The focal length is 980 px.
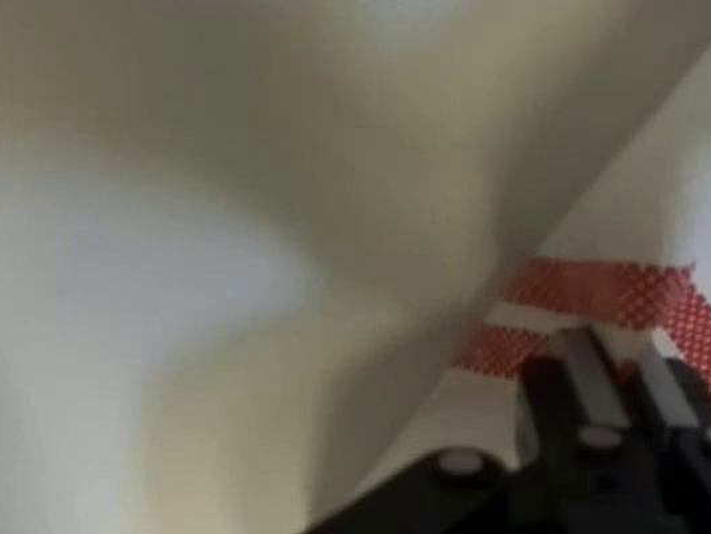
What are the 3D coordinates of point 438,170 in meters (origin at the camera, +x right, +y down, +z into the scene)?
(0.016, -0.019, 0.188)

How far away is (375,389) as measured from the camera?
21.9cm

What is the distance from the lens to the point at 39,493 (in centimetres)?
24.9

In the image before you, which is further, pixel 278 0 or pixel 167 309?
pixel 167 309

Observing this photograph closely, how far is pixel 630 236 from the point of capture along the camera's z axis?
0.574 feet

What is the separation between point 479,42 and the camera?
0.174 m

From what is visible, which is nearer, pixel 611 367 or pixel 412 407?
pixel 611 367

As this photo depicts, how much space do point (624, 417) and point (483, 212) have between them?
6.6cm

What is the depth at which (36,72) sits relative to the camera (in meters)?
0.188

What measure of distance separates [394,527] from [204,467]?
0.448ft

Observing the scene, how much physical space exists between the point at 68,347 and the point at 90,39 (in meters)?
0.073

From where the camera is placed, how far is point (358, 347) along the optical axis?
0.213 m

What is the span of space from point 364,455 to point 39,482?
0.082 metres

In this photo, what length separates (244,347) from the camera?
0.217 meters

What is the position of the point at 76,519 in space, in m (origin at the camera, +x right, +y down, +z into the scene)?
(-0.071, 0.064, 0.252)

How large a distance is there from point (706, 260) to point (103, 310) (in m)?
0.126

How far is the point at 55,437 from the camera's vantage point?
0.238 metres

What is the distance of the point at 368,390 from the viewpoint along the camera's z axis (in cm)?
21.9

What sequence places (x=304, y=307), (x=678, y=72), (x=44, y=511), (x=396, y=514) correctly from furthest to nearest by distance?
1. (x=44, y=511)
2. (x=304, y=307)
3. (x=678, y=72)
4. (x=396, y=514)

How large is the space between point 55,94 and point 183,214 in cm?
3.3

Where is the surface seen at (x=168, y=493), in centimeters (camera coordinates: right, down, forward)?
(-4.6, 5.6, 24.4)

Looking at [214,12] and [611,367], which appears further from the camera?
[214,12]

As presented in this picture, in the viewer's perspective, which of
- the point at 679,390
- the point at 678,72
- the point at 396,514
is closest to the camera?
the point at 396,514
